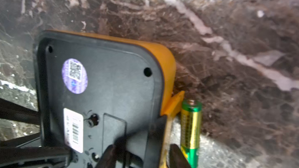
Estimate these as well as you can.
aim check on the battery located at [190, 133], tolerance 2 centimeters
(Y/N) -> N
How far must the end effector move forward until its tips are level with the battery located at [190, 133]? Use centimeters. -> roughly 0.6 centimeters
